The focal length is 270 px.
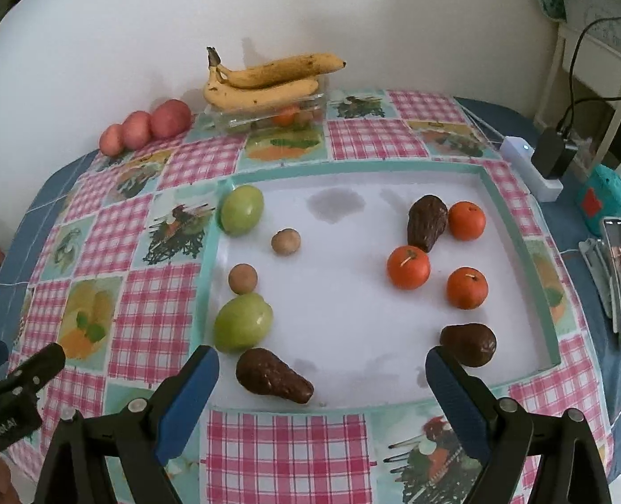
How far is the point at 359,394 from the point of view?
0.584ft

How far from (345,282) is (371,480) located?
16.1 cm

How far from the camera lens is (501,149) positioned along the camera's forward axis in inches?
12.92

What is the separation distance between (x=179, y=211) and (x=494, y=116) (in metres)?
0.577

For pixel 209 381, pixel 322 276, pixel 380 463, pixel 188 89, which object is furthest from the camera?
pixel 188 89

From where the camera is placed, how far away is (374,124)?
1.247 ft

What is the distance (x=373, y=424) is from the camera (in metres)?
0.163

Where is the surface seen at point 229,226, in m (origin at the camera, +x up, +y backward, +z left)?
(0.024, -0.250, 0.076)

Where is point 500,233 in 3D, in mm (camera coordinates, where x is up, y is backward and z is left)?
(23, -237, -199)

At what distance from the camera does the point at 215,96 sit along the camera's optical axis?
0.334m

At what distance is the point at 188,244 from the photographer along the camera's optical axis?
278 millimetres

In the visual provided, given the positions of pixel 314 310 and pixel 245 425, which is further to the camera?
pixel 314 310

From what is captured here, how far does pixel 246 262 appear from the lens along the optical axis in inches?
9.91

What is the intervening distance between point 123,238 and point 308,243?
24.9 centimetres

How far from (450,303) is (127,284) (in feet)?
1.089

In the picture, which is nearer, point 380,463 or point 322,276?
point 380,463

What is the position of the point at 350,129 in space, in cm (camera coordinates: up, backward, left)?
(18.0, -36.7, -5.7)

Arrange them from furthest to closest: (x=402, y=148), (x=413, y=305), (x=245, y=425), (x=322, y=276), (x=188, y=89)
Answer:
(x=188, y=89) > (x=402, y=148) > (x=322, y=276) > (x=413, y=305) > (x=245, y=425)

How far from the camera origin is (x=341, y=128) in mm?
372

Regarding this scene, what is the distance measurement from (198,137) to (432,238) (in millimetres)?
403

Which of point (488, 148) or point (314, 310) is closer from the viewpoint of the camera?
point (314, 310)

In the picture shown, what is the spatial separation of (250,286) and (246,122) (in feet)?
0.845

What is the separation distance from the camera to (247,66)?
1.382 ft
